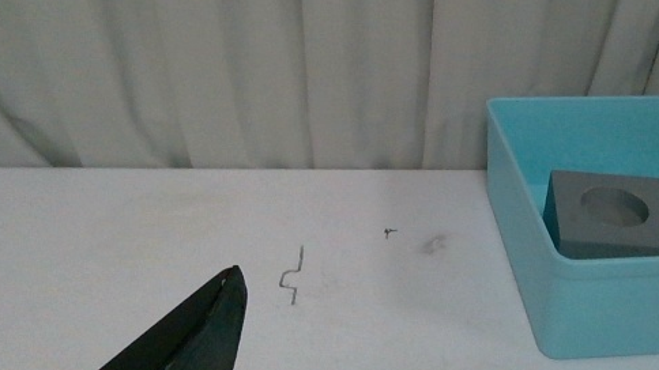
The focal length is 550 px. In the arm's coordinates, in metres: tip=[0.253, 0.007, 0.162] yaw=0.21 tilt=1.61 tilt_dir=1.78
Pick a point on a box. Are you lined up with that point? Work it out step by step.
Box: at (571, 302)
Spot straight below the gripper: below the image
Error right in the image ≈ 0.107 m
Error up in the image ≈ 0.192 m
Image right, in the arm's axes = (cos(yaw), sin(yaw)) = (cos(0.21), sin(0.21)) = (0.978, 0.208)
Image up, in the arm's axes = (-sin(yaw), cos(yaw)) = (-0.208, 0.978)
Move = error right * image right + error up * image up = 0.107 * (0.978, 0.208) + 0.192 * (-0.208, 0.978) = (0.065, 0.210) m
New position = tip + move = (0.253, 0.007) + (0.065, 0.210) = (0.318, 0.217) m
Length of the move = sqrt(0.065^2 + 0.210^2) = 0.220 m
Lined up (within 0.02 m)? 0.220 >= 0.02, so no
